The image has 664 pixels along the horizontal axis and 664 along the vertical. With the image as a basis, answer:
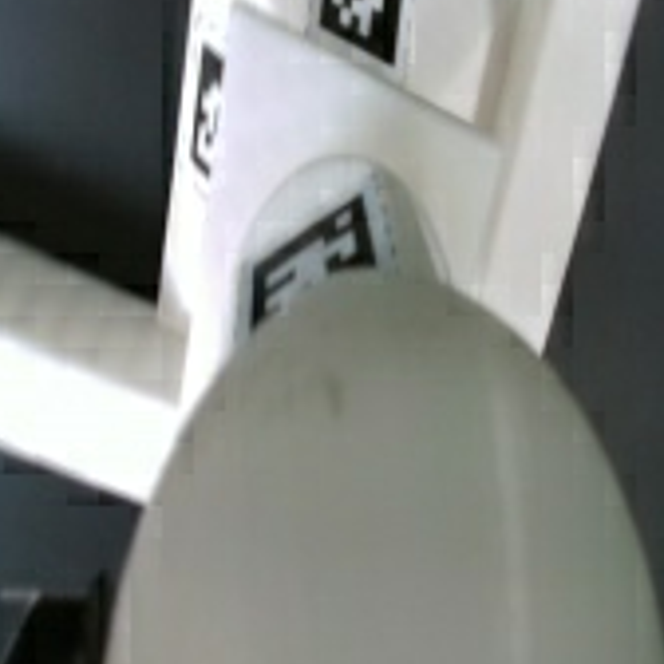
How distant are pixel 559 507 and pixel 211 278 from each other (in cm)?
8.5

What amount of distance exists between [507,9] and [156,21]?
9.9 centimetres

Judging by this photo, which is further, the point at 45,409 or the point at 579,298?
the point at 579,298

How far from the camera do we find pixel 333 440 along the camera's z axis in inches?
2.22

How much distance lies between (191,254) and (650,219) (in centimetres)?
14.4

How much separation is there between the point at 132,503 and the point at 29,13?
0.094 m

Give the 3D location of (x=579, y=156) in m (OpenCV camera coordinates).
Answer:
(0.064, -0.025, 0.158)

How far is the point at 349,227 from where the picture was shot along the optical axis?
0.101 metres

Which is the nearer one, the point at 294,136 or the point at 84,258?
the point at 294,136

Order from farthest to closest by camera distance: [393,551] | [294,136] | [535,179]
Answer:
[535,179] > [294,136] > [393,551]

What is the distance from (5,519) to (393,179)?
170mm

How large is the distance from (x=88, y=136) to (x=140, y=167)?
15 mm

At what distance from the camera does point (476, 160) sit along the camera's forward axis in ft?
0.409

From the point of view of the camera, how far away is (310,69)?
4.72 inches

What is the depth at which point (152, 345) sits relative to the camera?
18.4 centimetres

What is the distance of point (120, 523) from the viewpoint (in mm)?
221

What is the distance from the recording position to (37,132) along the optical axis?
0.610 ft

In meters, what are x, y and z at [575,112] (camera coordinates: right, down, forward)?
(0.061, -0.031, 0.155)

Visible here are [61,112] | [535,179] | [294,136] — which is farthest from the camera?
[61,112]

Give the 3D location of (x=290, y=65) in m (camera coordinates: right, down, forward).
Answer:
(-0.008, -0.029, 0.119)

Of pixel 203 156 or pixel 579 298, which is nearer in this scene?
pixel 203 156

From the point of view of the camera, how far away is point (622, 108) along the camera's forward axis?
0.188m

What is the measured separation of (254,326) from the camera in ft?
0.315
